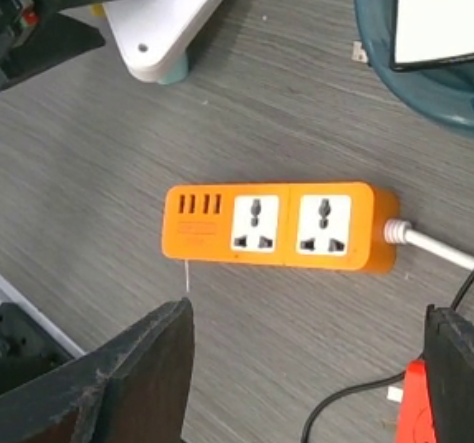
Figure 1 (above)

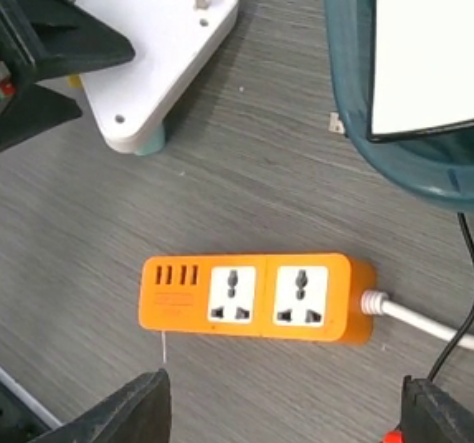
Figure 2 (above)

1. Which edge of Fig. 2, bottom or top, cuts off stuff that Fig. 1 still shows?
bottom
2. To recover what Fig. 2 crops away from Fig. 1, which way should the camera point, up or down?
down
